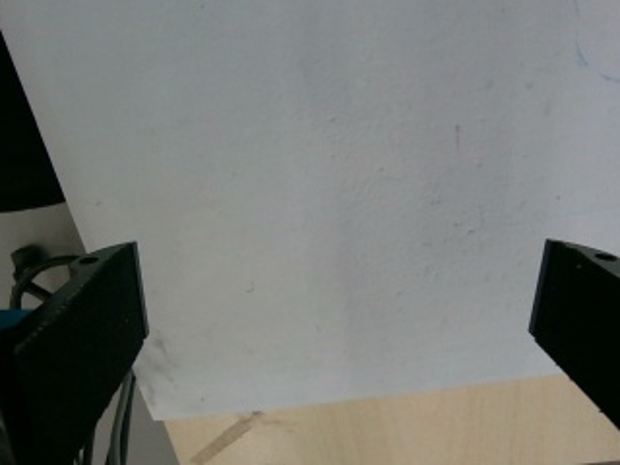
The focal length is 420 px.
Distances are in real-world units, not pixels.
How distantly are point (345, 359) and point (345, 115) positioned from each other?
16.7 centimetres

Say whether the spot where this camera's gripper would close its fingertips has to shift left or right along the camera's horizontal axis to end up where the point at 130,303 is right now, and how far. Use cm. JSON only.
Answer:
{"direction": "left", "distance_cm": 4.4}

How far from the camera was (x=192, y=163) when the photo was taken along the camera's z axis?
24.6cm

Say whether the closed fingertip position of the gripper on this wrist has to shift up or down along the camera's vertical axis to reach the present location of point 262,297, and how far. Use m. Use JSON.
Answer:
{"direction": "down", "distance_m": 0.037}

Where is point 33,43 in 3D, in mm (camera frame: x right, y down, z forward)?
(-150, -103, 221)

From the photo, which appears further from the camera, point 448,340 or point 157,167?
point 448,340

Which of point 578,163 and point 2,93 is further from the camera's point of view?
point 2,93

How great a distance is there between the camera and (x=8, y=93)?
28.7cm

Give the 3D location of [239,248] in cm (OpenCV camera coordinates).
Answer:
(-4.5, 1.0, 26.7)

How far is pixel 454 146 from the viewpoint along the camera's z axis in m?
0.246

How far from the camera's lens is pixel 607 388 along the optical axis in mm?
81

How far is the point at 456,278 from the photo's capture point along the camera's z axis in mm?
277

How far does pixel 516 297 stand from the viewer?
0.929 ft

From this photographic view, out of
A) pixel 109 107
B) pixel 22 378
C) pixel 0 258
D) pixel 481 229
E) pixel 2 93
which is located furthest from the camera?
pixel 0 258

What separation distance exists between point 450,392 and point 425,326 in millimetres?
84

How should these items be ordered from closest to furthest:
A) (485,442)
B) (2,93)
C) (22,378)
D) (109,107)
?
(22,378), (109,107), (2,93), (485,442)

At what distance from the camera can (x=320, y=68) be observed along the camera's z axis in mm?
229

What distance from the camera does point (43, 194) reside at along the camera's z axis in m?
0.366

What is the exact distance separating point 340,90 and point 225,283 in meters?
0.140

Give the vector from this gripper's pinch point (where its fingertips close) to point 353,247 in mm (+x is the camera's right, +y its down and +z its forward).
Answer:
(23, 3, 155)

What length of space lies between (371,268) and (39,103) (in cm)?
22.0

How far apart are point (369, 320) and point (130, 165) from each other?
0.182 metres

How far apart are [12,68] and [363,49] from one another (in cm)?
23.6

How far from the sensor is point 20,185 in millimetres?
350

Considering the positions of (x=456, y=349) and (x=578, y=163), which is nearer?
(x=578, y=163)

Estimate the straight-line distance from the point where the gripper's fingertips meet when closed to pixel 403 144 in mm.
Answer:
153

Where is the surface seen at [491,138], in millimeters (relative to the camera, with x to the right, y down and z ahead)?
(104, -54, 245)
